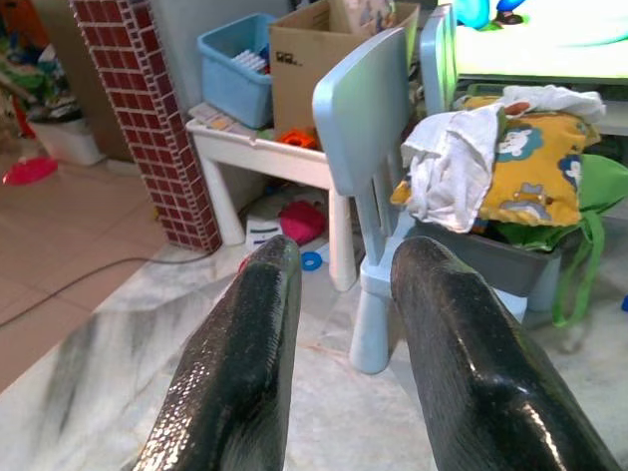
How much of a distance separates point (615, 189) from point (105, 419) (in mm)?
1127

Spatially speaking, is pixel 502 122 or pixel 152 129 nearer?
pixel 502 122

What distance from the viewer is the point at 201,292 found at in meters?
1.18

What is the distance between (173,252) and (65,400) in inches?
20.01

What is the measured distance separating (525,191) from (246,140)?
2.076 ft

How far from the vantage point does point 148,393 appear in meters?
0.96

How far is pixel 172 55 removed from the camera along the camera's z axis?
101.2 cm

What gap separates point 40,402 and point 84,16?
35.93 inches

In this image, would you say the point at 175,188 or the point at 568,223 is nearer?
the point at 568,223

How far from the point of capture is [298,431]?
0.86 m

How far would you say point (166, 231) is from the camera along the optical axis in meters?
1.32

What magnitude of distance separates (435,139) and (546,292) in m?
0.45

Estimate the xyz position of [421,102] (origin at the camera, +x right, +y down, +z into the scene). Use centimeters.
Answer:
(25.2, -31.1, 94.0)

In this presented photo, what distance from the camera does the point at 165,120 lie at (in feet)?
3.40

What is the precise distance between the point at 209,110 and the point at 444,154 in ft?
2.39

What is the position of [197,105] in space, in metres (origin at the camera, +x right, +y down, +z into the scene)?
(-0.324, -0.365, 1.131)

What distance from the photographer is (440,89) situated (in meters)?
0.79

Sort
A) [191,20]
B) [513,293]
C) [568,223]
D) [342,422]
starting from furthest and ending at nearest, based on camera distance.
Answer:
[191,20] > [342,422] > [513,293] > [568,223]

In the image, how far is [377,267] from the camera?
790 millimetres

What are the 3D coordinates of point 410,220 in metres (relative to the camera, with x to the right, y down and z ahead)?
(0.213, -0.034, 0.888)

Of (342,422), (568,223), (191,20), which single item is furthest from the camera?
(191,20)

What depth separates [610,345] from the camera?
3.073 ft
